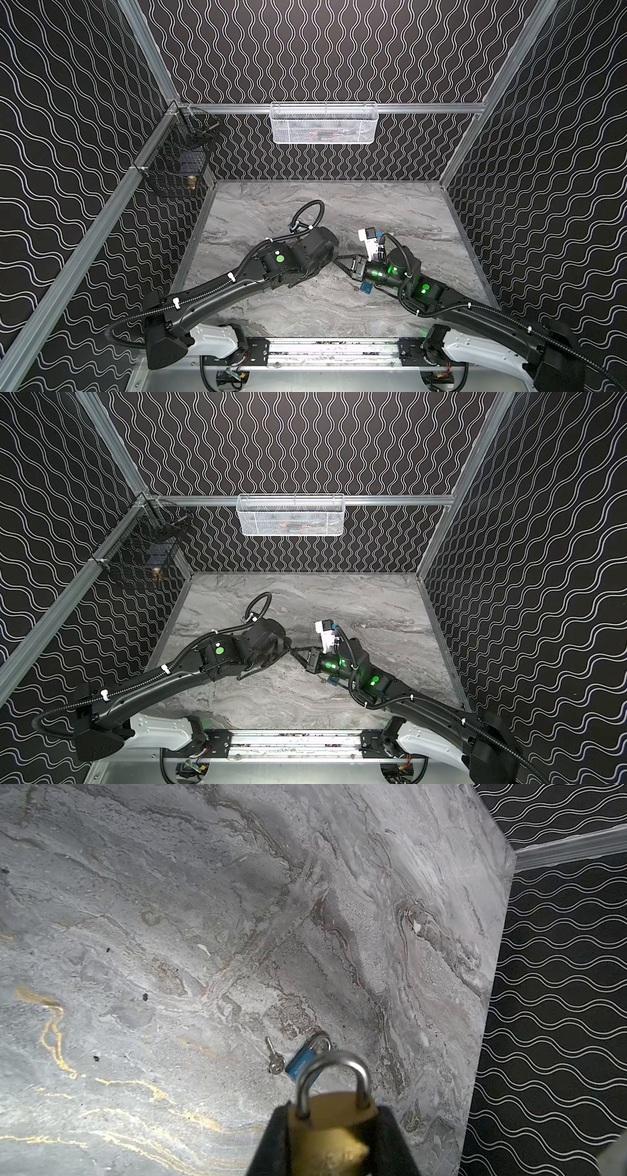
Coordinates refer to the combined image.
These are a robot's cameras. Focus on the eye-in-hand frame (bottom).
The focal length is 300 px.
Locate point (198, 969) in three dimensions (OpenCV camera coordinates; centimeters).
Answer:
(-10.9, -1.1, 29.2)

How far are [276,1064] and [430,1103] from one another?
0.321 meters

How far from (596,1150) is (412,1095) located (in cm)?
30.5

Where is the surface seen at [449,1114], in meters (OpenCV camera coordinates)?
(0.254, 0.231, 0.558)

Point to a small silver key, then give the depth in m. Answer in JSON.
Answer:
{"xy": [274, 1059], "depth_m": 0.346}

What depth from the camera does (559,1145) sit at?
1.673ft

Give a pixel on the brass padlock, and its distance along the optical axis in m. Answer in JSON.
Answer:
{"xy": [331, 1142], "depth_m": 0.078}

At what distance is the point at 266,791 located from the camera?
311 millimetres

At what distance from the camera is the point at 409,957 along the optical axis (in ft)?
1.524

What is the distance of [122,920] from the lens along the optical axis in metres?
0.255

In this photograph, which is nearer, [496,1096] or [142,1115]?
[142,1115]

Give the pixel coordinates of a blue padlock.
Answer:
(303, 1064)

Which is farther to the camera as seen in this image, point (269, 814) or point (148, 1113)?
point (269, 814)

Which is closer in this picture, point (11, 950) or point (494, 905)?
point (11, 950)

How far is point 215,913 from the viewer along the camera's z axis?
0.970 feet

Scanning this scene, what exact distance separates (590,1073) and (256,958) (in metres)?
0.597

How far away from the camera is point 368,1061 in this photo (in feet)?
1.413

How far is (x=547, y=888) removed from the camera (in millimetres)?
643

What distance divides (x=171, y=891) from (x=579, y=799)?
0.738 metres

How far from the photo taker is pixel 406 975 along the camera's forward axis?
46.4cm
